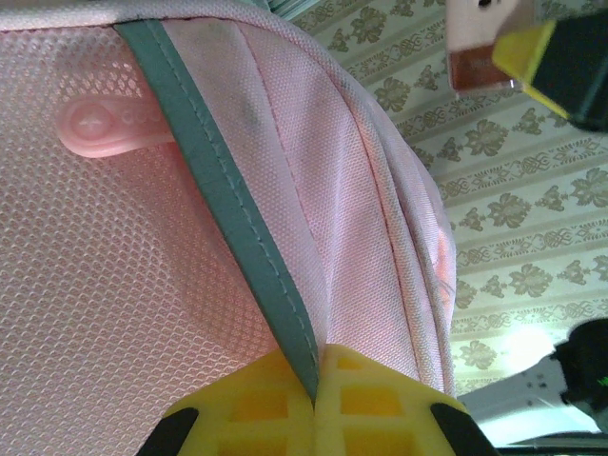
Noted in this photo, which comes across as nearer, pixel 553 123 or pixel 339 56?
pixel 553 123

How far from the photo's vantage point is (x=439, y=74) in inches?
26.72

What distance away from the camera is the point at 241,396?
7.0 centimetres

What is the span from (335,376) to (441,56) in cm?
73.0

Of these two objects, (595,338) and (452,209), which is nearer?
(595,338)

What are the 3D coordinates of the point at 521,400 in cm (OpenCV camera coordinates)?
(23.1, 18.2, 38.6)

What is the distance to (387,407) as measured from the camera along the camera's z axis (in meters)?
0.069

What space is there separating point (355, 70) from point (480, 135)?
27.3cm

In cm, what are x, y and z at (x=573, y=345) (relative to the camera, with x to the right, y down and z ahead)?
(27.3, 11.9, 37.0)

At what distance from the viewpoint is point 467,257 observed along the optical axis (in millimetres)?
734

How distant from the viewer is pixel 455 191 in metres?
0.715

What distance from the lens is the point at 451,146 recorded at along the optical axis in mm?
699

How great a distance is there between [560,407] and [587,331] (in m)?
0.080

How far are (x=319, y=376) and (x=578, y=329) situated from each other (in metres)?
0.418

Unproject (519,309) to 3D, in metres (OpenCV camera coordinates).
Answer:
(0.422, 0.160, 0.717)

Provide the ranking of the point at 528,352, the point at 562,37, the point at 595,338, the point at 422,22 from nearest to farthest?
1. the point at 562,37
2. the point at 595,338
3. the point at 422,22
4. the point at 528,352

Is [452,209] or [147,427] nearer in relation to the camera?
[147,427]

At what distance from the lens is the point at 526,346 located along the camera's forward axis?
2.384 ft

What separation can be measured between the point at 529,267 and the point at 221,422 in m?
0.769

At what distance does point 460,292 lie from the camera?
0.756 meters

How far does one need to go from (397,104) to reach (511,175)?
0.251 m

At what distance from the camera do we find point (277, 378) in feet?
0.243

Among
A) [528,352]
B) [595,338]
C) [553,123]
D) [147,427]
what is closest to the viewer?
[147,427]
